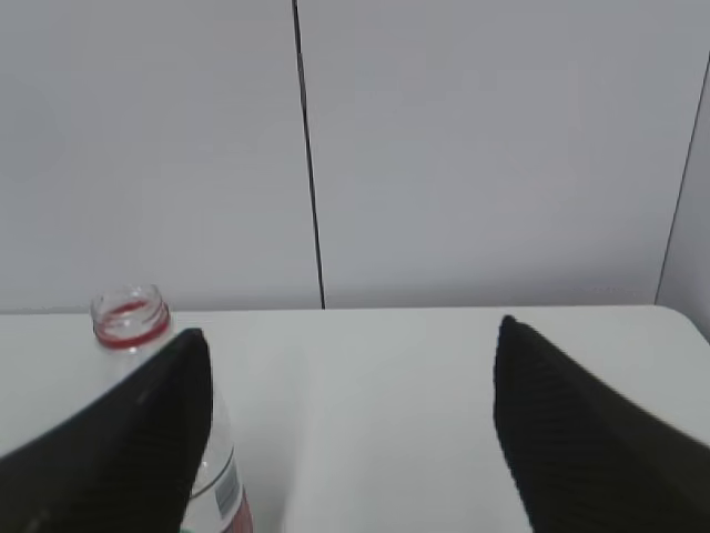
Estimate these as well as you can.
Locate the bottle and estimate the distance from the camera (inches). (212,468), 10.4 in
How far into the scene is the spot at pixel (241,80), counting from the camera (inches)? 20.3 in
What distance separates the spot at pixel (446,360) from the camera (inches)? 20.6 in
